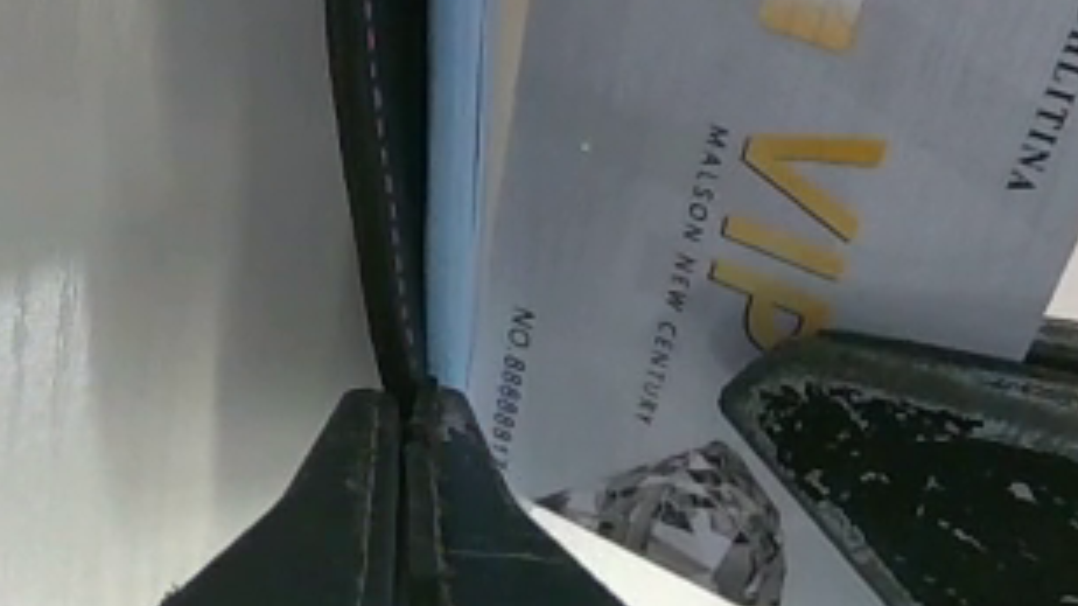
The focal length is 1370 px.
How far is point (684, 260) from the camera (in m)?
0.139
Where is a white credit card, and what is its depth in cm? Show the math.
Position in the image: (827, 89)
Opposite edges: (516, 129), (1056, 280)
Apparent size = √((1056 − 516)² + (280 − 129)²) = 561 px
True size ≈ 5.3 cm
Depth = focal length × true size / apparent size = 1370 × 5.3 / 561 = 12.9 cm
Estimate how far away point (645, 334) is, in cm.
14.6
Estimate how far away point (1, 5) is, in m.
0.145
